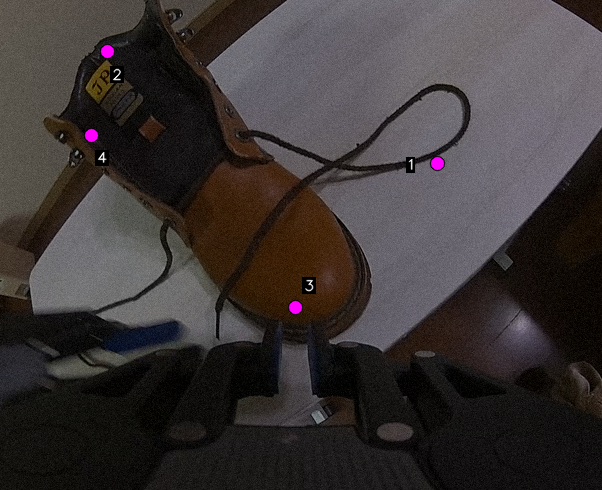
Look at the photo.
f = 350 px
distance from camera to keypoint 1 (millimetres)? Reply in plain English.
Around 268 millimetres.

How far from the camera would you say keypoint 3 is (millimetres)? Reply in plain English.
It's roughly 226 millimetres from the lens.

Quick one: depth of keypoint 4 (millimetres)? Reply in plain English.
I'd estimate 214 millimetres.

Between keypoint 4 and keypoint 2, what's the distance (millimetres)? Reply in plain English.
I get 73 millimetres.

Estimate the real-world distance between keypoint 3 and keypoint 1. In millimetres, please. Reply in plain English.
Around 162 millimetres, point to point.

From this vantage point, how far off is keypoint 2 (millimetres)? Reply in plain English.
That's 216 millimetres.

